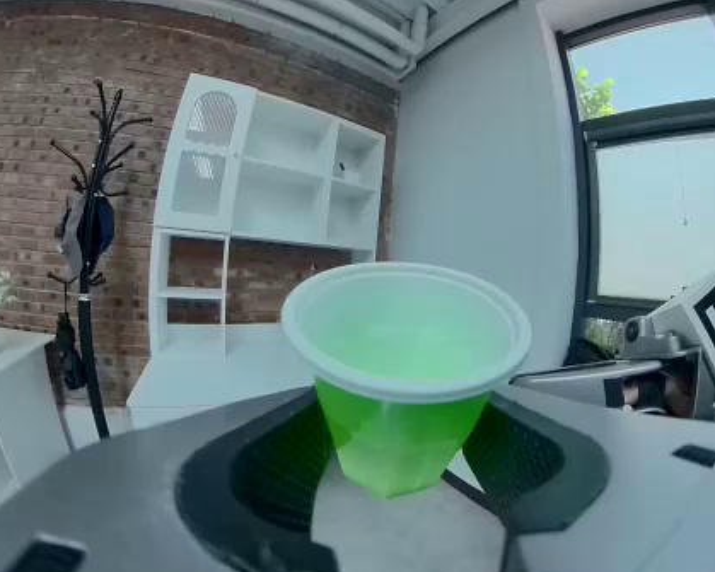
How far away does point [463, 262] sit from the point where this was shot in m?
Answer: about 1.24 m
How far does point [379, 144] lie from the point of view of this shot in m?
Answer: about 1.32 m
I'd like the distance from the camera to point [432, 200]. Measure in m.
Answer: about 1.41 m
Give the 3D distance separating point [463, 262] and point [432, 200]. Measure in m.
Answer: about 0.44 m
whats closer to the camera point [279, 212] or point [603, 197]
Answer: point [603, 197]
Give the 3D distance separating point [379, 144] and point [343, 163]. Measure in m.
Answer: about 0.24 m
